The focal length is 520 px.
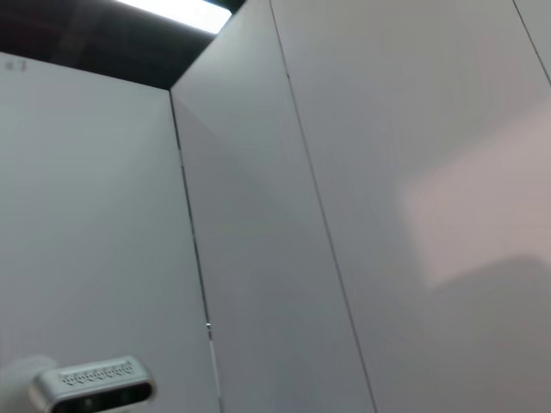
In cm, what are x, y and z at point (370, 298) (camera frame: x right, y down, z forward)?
(13.4, 13.6, 78.2)

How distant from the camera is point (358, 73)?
2.717 feet

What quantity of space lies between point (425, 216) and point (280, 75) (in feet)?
1.39

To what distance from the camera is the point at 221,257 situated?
3.618ft

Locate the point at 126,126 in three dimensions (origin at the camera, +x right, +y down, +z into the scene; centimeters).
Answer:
(-34.9, -18.5, 118.6)

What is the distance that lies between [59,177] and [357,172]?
23.72 inches

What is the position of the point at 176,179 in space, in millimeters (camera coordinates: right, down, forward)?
(-242, -65, 1199)

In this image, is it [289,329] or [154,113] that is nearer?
[289,329]

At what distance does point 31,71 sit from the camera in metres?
1.10

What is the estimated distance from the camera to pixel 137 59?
110.58 inches

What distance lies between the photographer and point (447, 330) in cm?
67.9

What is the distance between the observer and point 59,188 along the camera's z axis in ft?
3.38

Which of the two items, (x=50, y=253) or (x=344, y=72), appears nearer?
(x=344, y=72)

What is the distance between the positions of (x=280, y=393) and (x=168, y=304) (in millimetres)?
299

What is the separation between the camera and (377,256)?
776 millimetres

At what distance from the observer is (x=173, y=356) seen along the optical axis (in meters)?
1.03

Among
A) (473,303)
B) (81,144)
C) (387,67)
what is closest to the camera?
(473,303)

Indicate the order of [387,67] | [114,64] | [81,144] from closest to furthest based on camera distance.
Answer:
[387,67]
[81,144]
[114,64]

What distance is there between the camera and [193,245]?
1.16 meters

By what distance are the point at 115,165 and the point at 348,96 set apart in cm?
55.1

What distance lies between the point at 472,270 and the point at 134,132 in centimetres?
82.2

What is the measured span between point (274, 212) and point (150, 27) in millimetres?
2009

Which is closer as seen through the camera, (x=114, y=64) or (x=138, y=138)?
(x=138, y=138)
